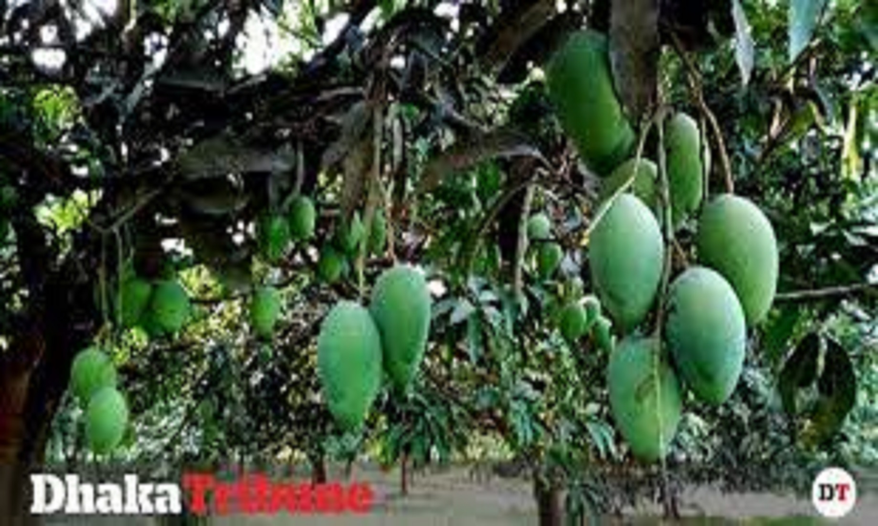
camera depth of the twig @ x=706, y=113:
60 inches
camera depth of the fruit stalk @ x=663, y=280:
57 inches
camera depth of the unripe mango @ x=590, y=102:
59 inches
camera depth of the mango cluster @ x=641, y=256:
55 inches
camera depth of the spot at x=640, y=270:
56 inches
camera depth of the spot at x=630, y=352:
56 inches
